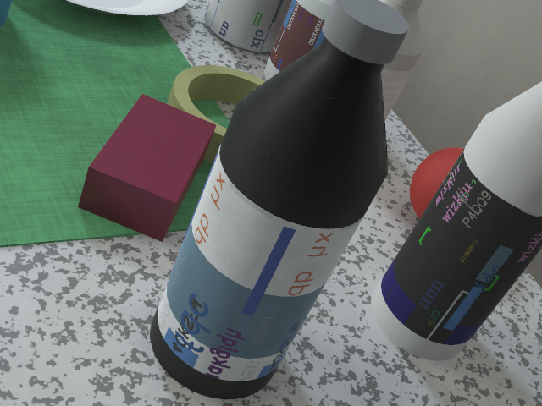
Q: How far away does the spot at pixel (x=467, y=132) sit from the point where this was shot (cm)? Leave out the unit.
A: 95.4
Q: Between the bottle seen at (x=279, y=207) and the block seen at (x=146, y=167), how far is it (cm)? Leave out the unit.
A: 15.9
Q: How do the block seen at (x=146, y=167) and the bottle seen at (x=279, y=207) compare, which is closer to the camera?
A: bottle
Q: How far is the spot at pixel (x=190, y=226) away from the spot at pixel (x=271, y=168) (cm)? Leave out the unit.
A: 7.1
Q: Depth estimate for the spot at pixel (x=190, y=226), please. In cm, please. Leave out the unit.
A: 34.6
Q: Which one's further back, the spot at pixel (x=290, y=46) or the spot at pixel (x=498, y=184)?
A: spot at pixel (x=290, y=46)
